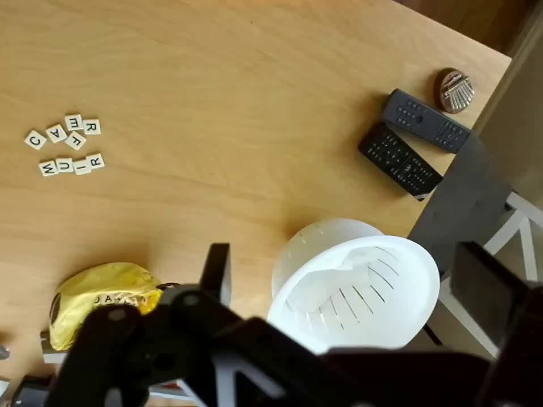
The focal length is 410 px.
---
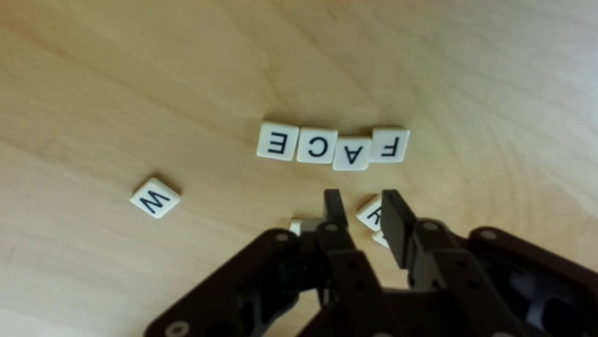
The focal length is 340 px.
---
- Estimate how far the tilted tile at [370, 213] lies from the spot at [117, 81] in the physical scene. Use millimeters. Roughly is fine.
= 147
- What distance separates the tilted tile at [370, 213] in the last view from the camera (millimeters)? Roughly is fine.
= 202
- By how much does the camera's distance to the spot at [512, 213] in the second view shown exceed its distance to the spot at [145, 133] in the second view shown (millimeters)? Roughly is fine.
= 54
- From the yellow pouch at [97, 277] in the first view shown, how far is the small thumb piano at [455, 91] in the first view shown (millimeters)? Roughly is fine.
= 585
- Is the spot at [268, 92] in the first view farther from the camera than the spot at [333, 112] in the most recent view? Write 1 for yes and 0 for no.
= 1
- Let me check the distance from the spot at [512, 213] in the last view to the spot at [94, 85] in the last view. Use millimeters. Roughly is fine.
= 242
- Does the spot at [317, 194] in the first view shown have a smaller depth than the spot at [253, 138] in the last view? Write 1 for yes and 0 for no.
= 0
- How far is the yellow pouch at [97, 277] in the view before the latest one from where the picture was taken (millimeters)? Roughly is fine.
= 604
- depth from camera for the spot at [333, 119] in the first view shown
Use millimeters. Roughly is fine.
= 607
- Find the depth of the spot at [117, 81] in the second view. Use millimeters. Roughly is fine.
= 150
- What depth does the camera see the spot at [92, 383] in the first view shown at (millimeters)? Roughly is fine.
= 83
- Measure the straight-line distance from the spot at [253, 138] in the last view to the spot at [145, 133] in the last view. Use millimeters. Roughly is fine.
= 51
